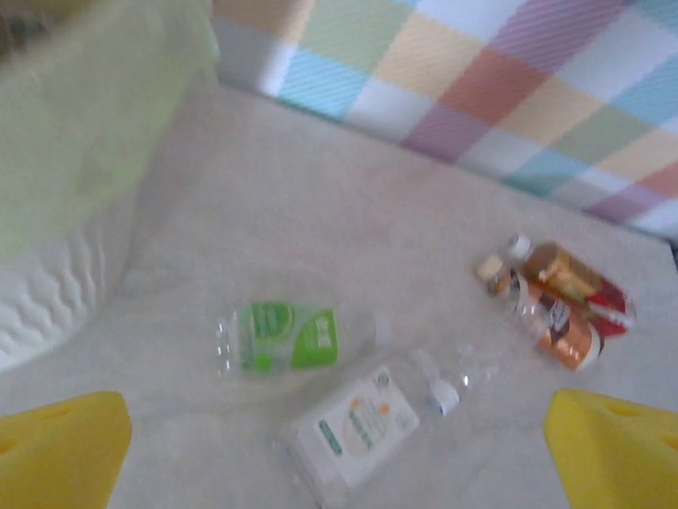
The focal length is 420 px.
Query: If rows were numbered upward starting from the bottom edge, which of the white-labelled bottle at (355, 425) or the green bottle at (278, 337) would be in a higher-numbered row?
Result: the green bottle
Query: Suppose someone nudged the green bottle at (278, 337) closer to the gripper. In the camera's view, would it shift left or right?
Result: right
